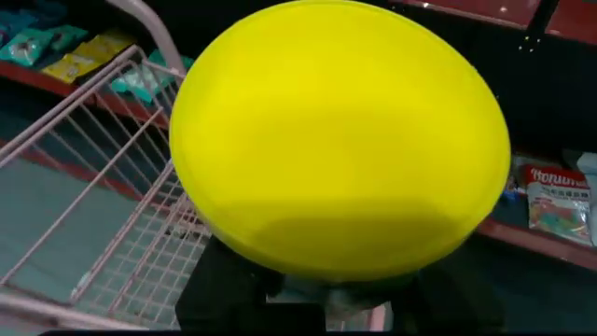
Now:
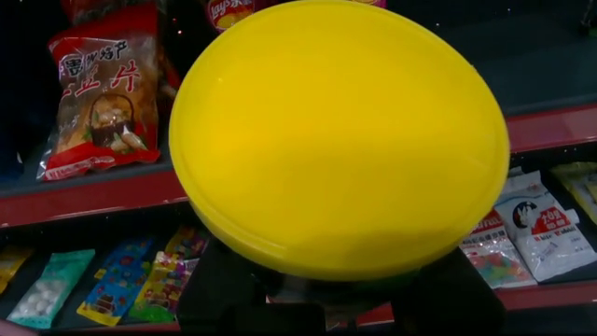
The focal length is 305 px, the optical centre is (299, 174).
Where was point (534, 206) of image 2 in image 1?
out of view
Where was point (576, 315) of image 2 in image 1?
out of view
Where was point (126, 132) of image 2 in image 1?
out of view
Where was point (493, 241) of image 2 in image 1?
[572, 199]
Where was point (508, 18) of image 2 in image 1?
out of view
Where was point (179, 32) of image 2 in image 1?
out of view
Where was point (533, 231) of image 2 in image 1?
out of view
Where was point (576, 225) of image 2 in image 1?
out of view
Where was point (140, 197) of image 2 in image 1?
out of view
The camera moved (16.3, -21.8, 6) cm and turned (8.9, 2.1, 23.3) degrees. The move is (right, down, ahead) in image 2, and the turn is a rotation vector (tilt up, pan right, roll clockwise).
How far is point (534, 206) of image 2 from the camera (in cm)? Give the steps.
Same point in image 1: out of view, so can't triangulate
Depth ≈ 65.6 cm
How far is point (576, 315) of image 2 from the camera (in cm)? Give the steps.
Same point in image 1: out of view, so can't triangulate
Depth ≈ 60.5 cm
